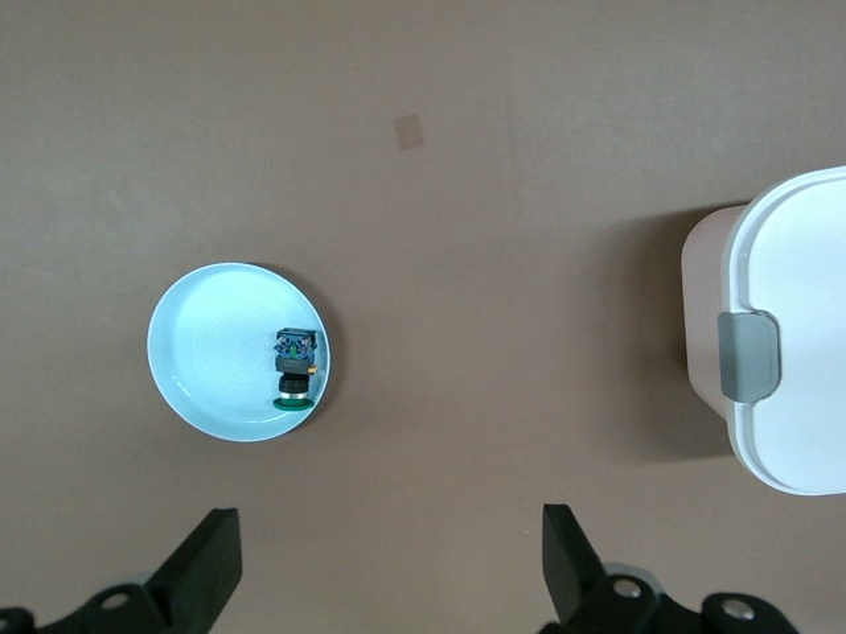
Question: If you use the white box seen at (792, 396) as a reference, is the blue plate seen at (204, 349) on the left or the right in the photo? Return JSON.
Answer: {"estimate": "left"}

Question: relative to the camera, is the blue plate seen at (204, 349) farther or closer than the white box seen at (792, 396)? Return JSON.
Answer: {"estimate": "farther"}

